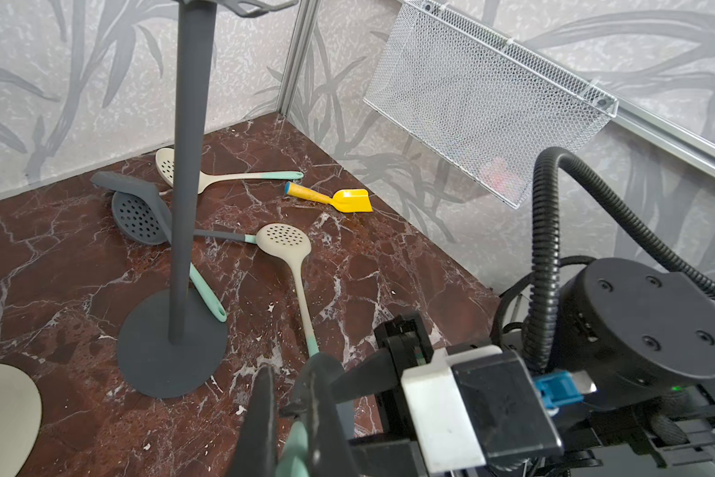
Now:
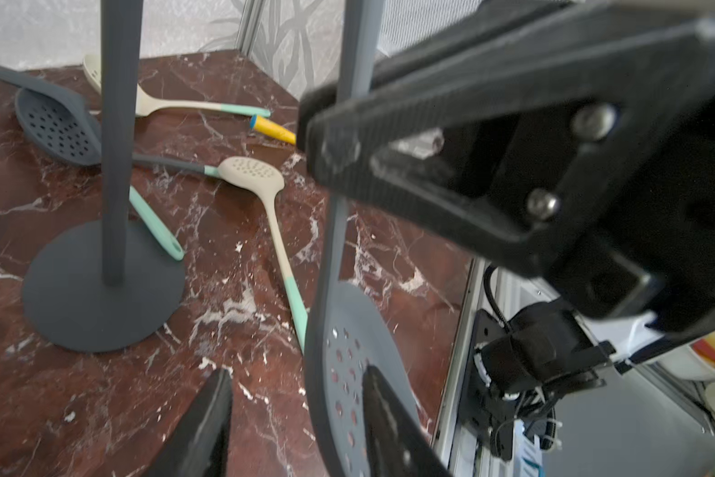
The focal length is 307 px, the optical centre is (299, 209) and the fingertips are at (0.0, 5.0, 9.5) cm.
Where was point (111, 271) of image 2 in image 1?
[174, 332]
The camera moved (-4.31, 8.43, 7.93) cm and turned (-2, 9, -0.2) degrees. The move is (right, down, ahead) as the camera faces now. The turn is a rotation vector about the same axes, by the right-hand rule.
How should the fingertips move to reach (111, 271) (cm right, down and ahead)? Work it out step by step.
Same point in image 1: (174, 332)
Lens distortion: small, but non-square pixels can throw off triangulation
Depth: about 29.4 cm
Right of the camera: about -18.1 cm
Down from the camera: about 5.6 cm
From the fingertips = (right, down, depth) - fingertips = (-18.1, 5.6, 29.4) - (0.0, 5.0, 9.5) = (-18.1, 0.6, 19.9) cm
Would closing now pinch that exact spot? no
